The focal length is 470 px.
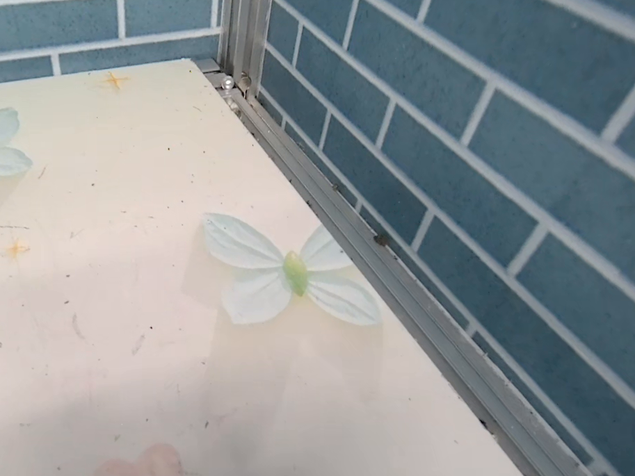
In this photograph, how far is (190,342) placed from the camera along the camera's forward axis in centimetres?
22.6

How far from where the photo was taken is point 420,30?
1.060ft

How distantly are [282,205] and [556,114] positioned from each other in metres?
0.147

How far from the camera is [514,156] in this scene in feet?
0.949

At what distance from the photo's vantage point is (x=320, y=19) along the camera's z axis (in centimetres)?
39.7

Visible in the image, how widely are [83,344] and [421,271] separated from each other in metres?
0.242

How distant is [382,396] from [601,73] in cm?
16.4

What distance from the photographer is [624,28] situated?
0.240m

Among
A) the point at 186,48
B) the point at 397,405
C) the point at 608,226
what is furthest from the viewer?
the point at 186,48

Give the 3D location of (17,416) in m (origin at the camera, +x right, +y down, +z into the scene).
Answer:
(-0.130, 0.073, 0.175)

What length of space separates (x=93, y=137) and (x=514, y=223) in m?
0.276

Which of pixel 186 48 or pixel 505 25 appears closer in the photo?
pixel 505 25

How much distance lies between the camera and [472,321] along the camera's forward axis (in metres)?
0.335

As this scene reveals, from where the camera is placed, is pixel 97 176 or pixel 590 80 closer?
pixel 590 80

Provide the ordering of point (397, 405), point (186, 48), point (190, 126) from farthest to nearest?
point (186, 48)
point (190, 126)
point (397, 405)

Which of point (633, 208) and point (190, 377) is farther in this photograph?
point (633, 208)

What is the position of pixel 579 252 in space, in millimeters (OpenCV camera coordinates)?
(122, 8, 271)

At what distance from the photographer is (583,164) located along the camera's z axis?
0.862 ft

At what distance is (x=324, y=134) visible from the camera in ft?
1.396

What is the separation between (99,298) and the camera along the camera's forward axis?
230 millimetres

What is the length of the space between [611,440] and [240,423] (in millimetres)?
194

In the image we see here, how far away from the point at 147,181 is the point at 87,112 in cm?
9.5

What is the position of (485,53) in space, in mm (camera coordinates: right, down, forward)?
(83, -90, 291)
